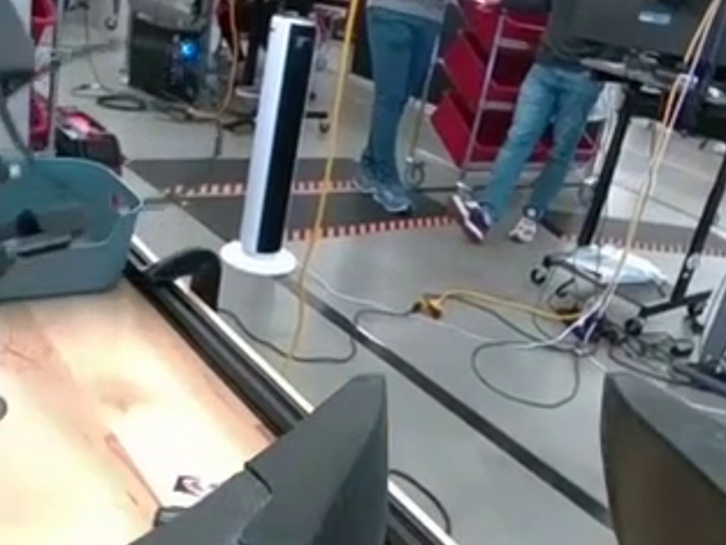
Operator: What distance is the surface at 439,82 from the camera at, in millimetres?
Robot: Around 4340 millimetres.
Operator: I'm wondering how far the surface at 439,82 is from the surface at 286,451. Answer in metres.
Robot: Roughly 4.430 metres.
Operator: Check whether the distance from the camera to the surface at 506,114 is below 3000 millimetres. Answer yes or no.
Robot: No.
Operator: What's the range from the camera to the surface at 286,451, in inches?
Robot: It's 3.1 inches away.
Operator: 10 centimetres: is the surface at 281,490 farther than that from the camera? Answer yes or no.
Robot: No.
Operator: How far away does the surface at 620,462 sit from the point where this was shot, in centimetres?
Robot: About 8.8 centimetres.
